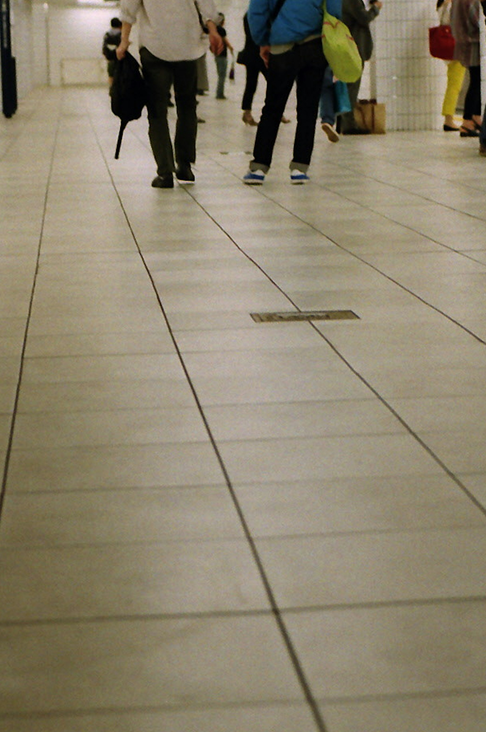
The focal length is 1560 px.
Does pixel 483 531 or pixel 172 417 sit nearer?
pixel 483 531

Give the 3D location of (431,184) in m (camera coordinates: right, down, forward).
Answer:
(1.47, -1.42, 12.18)

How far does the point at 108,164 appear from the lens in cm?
1490

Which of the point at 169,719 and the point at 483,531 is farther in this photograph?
the point at 483,531

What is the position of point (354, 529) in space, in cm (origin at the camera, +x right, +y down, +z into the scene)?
(26, 37, 360)

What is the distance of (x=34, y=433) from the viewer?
4.58m

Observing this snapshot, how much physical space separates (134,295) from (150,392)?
1928mm

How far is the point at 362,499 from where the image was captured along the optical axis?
383cm

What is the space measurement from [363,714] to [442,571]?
29.4 inches

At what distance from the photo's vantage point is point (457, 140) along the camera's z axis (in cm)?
1837

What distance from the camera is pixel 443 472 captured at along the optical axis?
407 centimetres

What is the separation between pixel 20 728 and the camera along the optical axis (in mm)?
2588

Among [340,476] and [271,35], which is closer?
[340,476]

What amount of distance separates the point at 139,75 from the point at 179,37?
45cm

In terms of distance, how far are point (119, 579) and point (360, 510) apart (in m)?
0.71

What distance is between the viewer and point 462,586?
3213 millimetres

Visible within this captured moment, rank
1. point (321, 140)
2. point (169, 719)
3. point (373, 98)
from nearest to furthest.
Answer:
point (169, 719) → point (321, 140) → point (373, 98)

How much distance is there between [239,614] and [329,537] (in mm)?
507

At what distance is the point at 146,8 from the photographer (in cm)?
1162

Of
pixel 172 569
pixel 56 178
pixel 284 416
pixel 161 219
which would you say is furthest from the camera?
pixel 56 178

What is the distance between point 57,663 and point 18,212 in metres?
8.07

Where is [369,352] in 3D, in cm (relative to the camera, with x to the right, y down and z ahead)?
(46, -5, 564)

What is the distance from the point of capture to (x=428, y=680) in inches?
108
